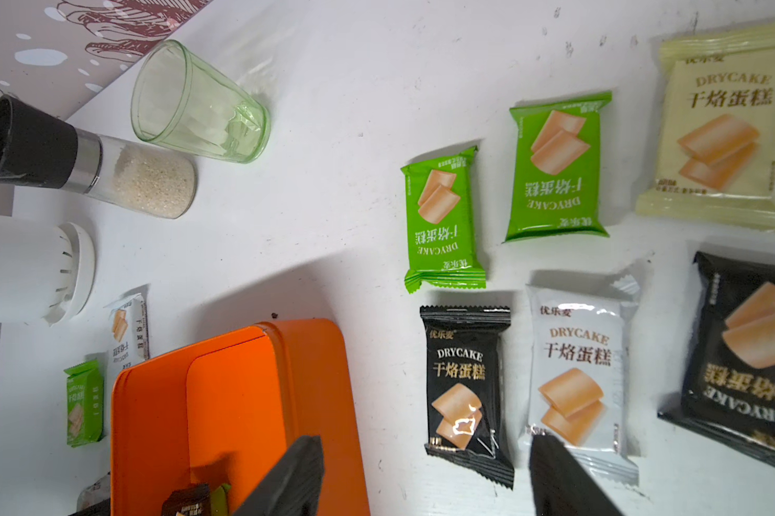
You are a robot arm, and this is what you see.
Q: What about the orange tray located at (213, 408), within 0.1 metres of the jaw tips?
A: No
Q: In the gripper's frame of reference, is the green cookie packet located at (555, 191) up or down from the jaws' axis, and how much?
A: Up: 0.031 metres
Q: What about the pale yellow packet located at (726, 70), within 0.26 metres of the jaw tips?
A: Yes
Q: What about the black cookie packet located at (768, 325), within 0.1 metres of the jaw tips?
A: No
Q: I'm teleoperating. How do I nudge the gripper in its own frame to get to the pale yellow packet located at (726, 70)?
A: Right: 0.139 metres, up: 0.085 metres and forward: 0.118 metres
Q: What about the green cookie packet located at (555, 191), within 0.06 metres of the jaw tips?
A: No
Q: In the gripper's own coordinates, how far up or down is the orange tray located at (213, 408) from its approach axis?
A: Down: 0.161 metres
